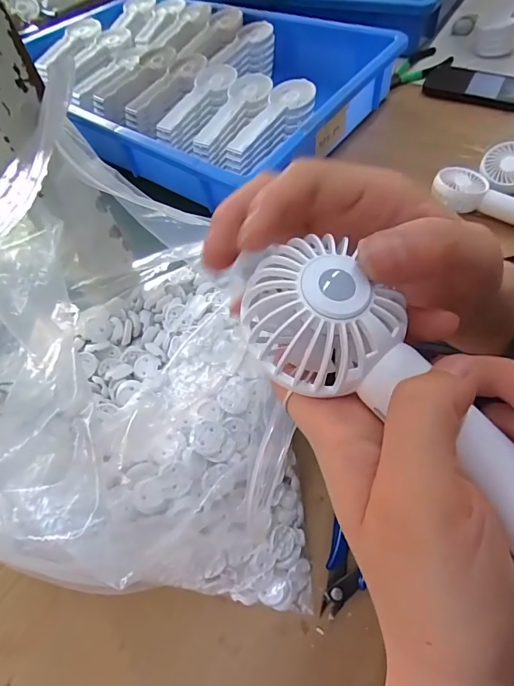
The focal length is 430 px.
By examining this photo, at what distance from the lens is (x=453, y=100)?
23.99 inches

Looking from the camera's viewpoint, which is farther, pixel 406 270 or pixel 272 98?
pixel 272 98

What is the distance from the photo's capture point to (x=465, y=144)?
0.555m

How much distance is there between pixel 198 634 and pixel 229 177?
0.400 m

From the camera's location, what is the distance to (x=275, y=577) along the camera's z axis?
0.951ft

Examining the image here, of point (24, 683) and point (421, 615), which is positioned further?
point (24, 683)

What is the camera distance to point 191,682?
0.277m

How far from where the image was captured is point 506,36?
26.05 inches

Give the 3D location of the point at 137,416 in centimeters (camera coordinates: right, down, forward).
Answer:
(-7.9, 4.9, 28.6)

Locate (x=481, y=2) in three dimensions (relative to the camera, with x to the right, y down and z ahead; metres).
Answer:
(0.427, -0.644, 0.802)

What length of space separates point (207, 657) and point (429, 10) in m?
0.836

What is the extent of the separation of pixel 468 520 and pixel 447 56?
81.5 cm

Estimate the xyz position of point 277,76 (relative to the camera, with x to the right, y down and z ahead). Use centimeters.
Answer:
(3.5, -43.9, 70.7)

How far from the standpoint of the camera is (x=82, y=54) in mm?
666

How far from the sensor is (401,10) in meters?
0.638

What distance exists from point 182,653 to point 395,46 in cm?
71.5

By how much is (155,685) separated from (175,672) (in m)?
0.014

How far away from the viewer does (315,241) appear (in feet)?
0.481

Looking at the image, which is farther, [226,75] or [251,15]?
[251,15]

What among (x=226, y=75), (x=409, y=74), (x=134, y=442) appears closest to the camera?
(x=134, y=442)

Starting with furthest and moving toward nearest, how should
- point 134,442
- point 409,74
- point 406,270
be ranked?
point 409,74
point 134,442
point 406,270

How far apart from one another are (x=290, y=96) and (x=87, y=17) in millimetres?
438

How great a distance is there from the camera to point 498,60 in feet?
2.209
